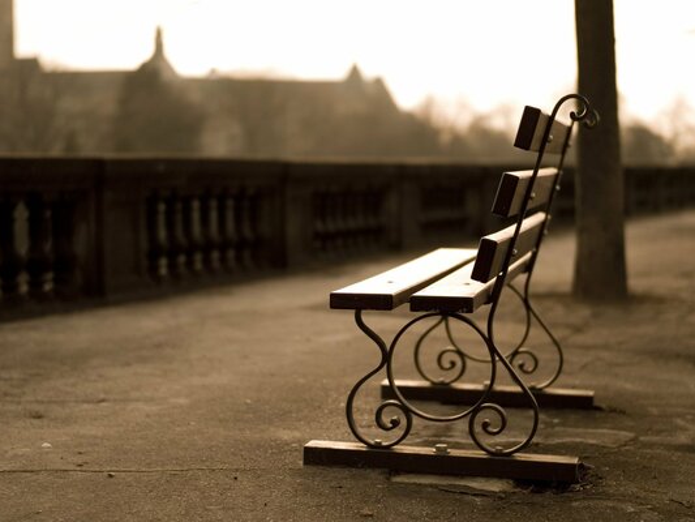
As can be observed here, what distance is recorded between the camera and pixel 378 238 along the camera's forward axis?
14739mm

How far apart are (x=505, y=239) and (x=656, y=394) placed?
6.23 feet

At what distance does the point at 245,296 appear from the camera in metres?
9.99

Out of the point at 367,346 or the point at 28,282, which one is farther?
the point at 28,282

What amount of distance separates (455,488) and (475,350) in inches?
124

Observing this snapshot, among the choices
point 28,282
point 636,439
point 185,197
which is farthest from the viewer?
point 185,197

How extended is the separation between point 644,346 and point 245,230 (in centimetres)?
518

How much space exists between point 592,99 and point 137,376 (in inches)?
179

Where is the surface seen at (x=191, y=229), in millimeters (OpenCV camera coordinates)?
(-1408, -288, 10601)

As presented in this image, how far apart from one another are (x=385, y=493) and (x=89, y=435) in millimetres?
1468

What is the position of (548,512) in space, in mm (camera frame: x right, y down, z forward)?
(640, 800, 3742)

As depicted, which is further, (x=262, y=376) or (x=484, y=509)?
(x=262, y=376)

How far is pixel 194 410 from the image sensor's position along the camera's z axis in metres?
5.35

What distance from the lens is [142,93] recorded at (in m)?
76.7

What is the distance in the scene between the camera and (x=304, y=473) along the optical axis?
13.8ft

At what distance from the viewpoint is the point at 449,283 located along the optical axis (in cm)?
457

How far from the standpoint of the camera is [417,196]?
1566 centimetres

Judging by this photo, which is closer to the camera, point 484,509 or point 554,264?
point 484,509

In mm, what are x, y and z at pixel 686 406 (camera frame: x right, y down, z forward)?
(1594, 684, 5515)

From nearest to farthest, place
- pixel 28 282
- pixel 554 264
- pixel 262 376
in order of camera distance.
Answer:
1. pixel 262 376
2. pixel 28 282
3. pixel 554 264

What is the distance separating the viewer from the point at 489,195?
59.3ft

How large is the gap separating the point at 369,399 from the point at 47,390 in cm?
159

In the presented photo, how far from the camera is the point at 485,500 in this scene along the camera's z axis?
388 centimetres
